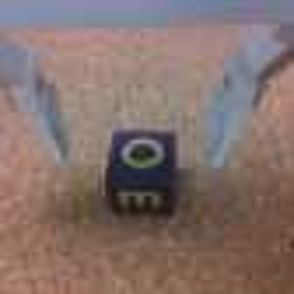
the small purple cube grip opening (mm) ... 34
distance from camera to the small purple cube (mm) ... 188
